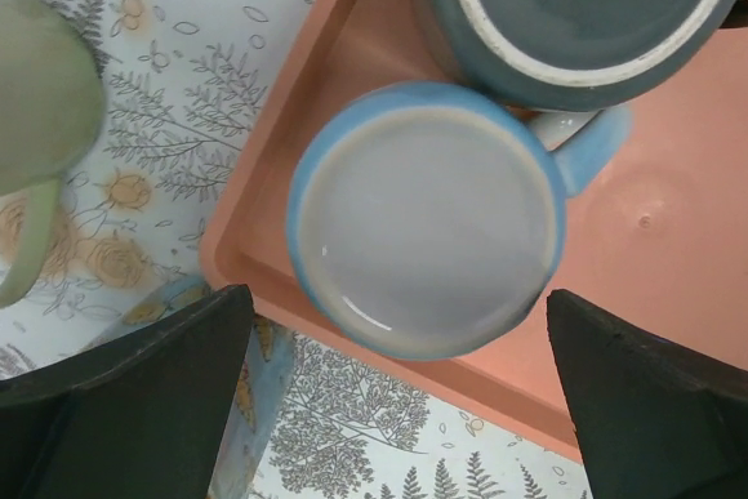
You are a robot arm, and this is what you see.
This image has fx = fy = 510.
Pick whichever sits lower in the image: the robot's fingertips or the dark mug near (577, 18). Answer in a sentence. In the image, the robot's fingertips appear lower than the dark mug near (577, 18).
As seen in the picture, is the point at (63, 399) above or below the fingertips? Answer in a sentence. The point at (63, 399) appears below the fingertips in the picture.
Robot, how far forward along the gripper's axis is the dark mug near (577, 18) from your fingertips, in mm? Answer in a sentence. Ignoring sideways offset, the dark mug near (577, 18) is ahead of the fingertips along the gripper's pointing direction by 42mm.
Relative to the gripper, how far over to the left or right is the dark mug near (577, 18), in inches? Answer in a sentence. Compared with the fingertips, the dark mug near (577, 18) sits off to the side by 1.8in to the right.
